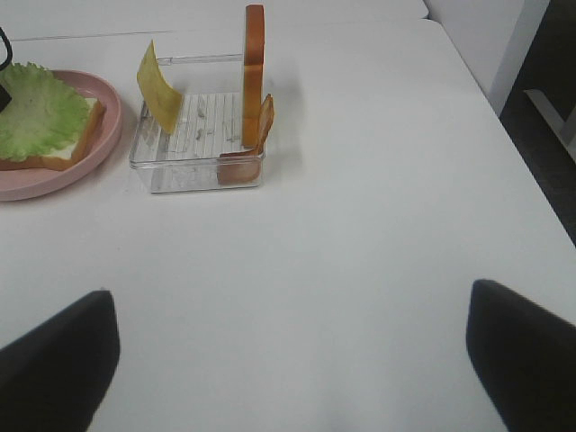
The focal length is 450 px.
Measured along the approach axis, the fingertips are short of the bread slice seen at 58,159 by 367 mm.
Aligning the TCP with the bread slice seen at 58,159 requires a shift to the left.
